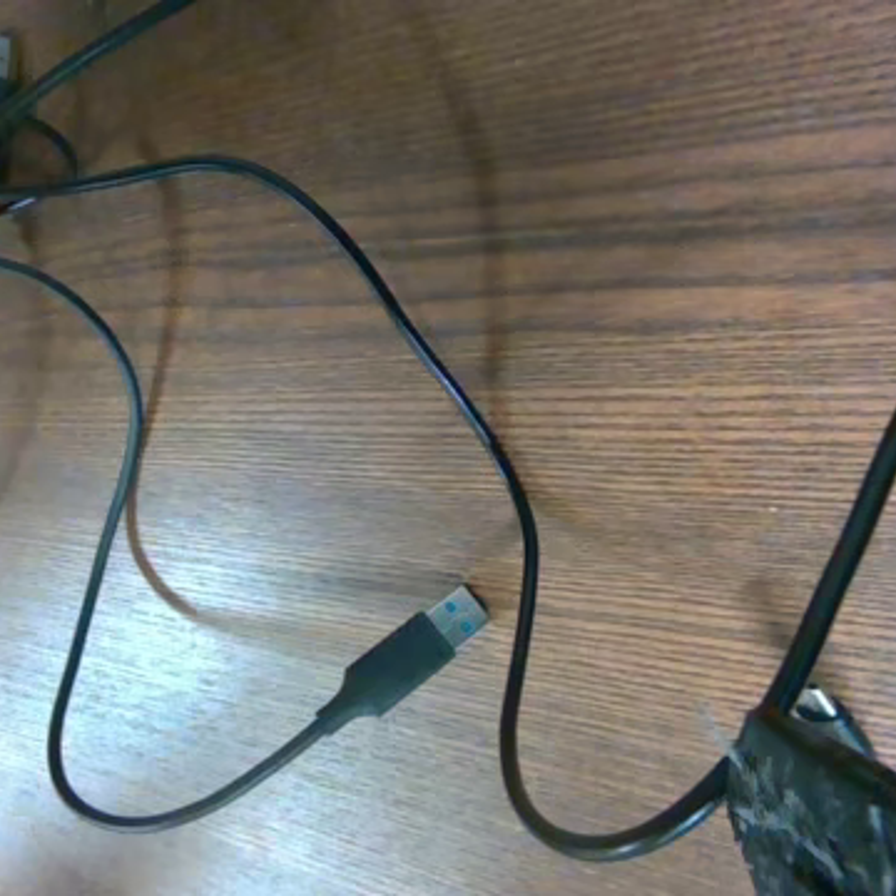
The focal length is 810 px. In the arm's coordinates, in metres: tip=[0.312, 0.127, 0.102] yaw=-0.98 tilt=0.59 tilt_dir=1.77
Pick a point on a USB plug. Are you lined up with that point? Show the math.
USB plug: at (392, 670)
Going straight down, the gripper lands at: (602, 511)
Error right in the picture: about -0.052 m
Error up in the picture: about -0.052 m
Picture right, in the arm's axes = (cos(yaw), sin(yaw)) = (cos(-0.98), sin(-0.98)) = (0.557, -0.830)
Picture up, in the arm's axes = (-sin(yaw), cos(yaw)) = (0.830, 0.557)
Move = error right * picture right + error up * picture up = -0.052 * (0.557, -0.830) + (-0.052) * (0.830, 0.557) = (-0.072, 0.014) m
Goal = tip + move = (0.312, 0.127) + (-0.072, 0.014) = (0.240, 0.141) m
Length of the move = sqrt((-0.072)^2 + 0.014^2) = 0.073 m
Lined up (within 0.02 m)? 0.073 >= 0.02, so no
